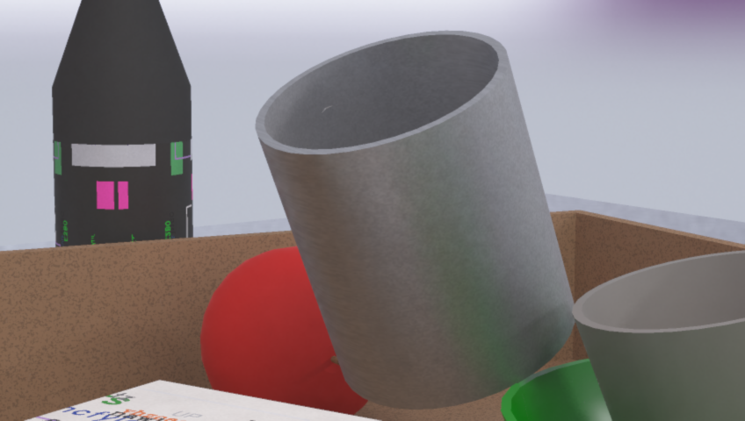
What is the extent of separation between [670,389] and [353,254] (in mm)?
102

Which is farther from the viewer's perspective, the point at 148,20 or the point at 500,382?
the point at 148,20

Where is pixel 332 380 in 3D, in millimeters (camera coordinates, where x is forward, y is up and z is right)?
(585, -65, -15)

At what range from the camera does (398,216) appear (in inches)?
17.93

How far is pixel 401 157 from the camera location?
1.465 feet

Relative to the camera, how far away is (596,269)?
28.55 inches

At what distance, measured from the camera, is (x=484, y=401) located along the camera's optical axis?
2.192ft

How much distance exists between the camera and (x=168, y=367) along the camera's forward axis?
2.134 ft

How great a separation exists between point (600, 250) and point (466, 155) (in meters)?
0.28

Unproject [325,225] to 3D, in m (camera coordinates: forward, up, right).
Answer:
(0.466, -0.005, -0.014)

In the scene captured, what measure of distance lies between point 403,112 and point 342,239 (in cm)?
7.7

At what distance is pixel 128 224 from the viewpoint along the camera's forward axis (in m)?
0.65

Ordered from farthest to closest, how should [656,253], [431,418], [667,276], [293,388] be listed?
[656,253] > [431,418] > [293,388] > [667,276]

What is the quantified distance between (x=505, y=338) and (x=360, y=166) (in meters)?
0.08

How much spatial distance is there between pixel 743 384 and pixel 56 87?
1.126ft

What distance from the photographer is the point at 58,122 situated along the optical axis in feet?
2.15

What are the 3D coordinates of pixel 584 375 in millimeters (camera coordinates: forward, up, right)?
(515, -55, 71)

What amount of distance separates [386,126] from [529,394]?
10.6 centimetres

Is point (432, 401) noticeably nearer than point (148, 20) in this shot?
Yes

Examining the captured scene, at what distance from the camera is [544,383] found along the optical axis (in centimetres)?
49.8

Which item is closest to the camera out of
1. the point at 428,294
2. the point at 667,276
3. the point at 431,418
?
the point at 428,294

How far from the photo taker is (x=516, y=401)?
1.551 feet
